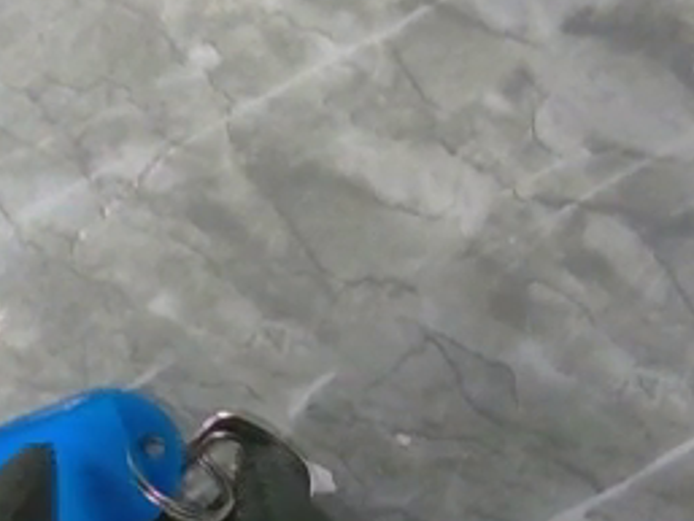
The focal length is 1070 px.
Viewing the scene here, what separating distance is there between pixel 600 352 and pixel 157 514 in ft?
0.233

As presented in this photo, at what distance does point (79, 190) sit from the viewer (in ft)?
0.514

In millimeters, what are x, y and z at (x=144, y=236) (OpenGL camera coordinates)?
(-31, 4, -158)

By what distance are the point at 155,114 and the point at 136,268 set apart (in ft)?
0.076

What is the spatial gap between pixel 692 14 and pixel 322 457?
0.084 m

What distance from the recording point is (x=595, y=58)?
163 millimetres

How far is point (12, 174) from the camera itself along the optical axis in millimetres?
156

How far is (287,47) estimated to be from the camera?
0.158 metres

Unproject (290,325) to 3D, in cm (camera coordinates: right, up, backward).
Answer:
(-0.9, -1.0, -16.1)

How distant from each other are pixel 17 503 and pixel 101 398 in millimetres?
43

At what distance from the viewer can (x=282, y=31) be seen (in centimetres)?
15.8

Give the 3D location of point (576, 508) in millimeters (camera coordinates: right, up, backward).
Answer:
(35, -38, -168)

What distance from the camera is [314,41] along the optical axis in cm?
15.8

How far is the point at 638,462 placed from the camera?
6.62 inches

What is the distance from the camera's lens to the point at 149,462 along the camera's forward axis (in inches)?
6.15

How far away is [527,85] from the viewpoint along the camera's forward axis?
0.162 m

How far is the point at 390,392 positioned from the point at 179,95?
0.055 metres

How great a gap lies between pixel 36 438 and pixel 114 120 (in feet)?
0.161
